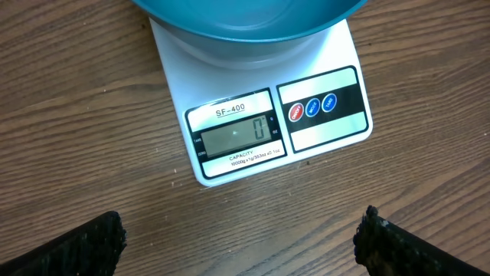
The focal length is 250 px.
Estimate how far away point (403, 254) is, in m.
0.072
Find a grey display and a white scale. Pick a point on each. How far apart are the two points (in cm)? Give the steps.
Grey display: pixel (247, 133), depth ≈ 19.5 cm
White scale: pixel (266, 116), depth ≈ 19.6 cm
Gap across the image ≈ 2.0 cm
Depth gap = 19.6 - 19.5 = 0.1 cm
Straight-line distance = sqrt(gap across the image^2 + depth gap^2) = sqrt(2.0^2 + 0.1^2) = 2.0 cm
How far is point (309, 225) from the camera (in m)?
0.213
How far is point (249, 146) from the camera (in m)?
0.196
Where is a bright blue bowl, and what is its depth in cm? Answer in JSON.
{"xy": [256, 21], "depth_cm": 19.3}
